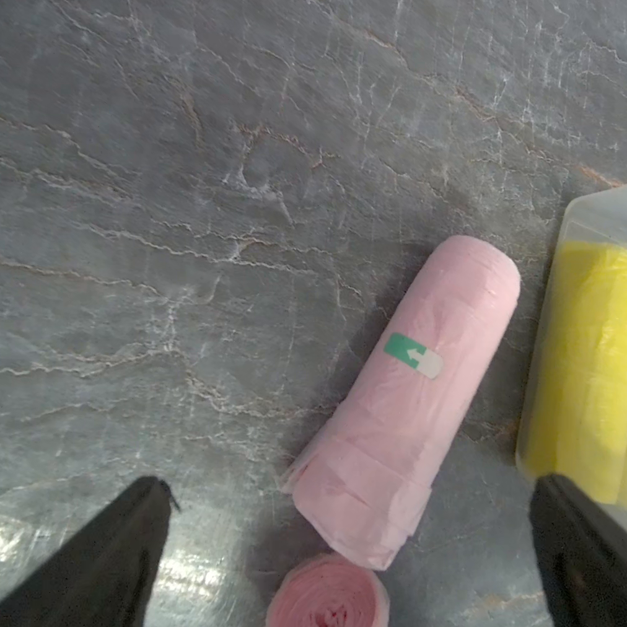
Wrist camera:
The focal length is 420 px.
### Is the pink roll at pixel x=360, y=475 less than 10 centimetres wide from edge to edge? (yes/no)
Yes.

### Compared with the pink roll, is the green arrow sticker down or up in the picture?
Up.

